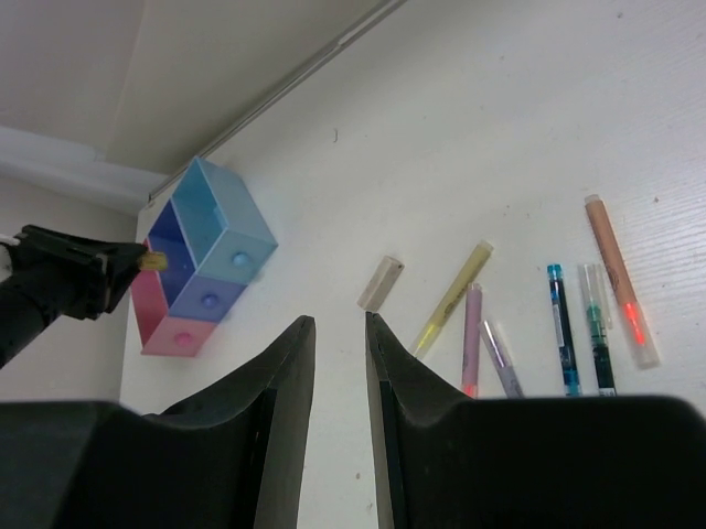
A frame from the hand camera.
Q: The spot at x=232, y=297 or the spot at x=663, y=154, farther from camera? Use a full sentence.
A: Given the spot at x=232, y=297 and the spot at x=663, y=154, the farther one from the lens is the spot at x=232, y=297.
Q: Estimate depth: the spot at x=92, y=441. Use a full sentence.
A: The camera is separated from the spot at x=92, y=441 by 1.3 inches.
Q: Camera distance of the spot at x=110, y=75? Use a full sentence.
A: Relative to the camera, the spot at x=110, y=75 sits at a depth of 25.3 inches.
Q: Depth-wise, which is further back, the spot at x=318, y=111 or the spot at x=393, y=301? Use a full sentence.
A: Of the spot at x=318, y=111 and the spot at x=393, y=301, the one sitting further away is the spot at x=318, y=111.
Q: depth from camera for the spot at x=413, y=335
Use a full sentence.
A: In this image, the depth of the spot at x=413, y=335 is roughly 15.2 inches.
